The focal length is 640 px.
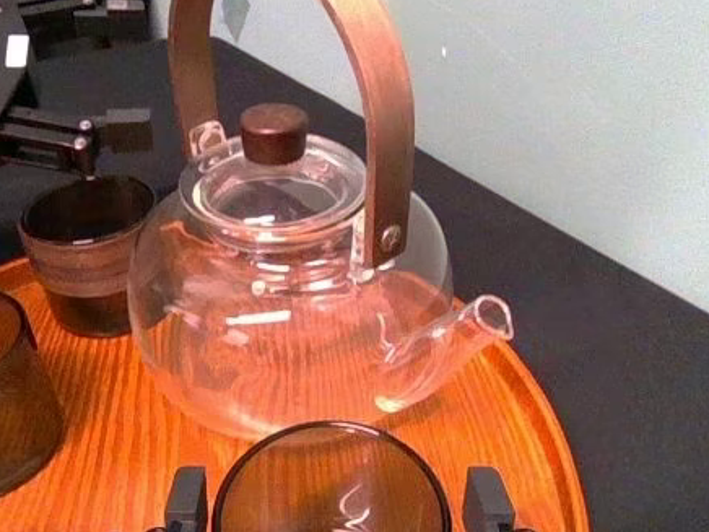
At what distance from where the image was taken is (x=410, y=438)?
0.916 ft

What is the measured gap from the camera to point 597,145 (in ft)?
1.311

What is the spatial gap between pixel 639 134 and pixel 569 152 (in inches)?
1.94

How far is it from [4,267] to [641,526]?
34.4 cm

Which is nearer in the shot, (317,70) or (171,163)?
(171,163)

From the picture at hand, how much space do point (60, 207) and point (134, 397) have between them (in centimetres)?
11.6

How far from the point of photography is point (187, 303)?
251mm

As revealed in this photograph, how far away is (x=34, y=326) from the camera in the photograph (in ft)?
1.101

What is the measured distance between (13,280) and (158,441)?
15.2 cm

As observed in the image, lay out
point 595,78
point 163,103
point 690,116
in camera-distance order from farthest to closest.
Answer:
point 163,103 → point 595,78 → point 690,116

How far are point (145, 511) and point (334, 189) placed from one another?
5.84 inches

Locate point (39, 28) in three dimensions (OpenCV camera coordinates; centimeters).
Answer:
(-15.7, -11.9, 31.4)

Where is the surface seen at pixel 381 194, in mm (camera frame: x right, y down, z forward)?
(9, -24, 219)

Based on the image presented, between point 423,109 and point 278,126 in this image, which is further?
point 423,109

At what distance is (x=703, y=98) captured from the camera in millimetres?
340

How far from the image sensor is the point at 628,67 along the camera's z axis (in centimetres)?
36.8

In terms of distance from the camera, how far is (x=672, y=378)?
32.2cm

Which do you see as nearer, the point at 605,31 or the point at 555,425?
the point at 555,425

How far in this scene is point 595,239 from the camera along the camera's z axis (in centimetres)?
42.3

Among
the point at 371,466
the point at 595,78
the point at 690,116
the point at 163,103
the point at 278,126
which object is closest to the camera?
the point at 371,466

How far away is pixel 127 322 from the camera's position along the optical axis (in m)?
0.322

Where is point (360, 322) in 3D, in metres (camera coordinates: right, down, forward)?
(0.002, 0.022, 0.242)

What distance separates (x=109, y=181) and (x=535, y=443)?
0.846 feet
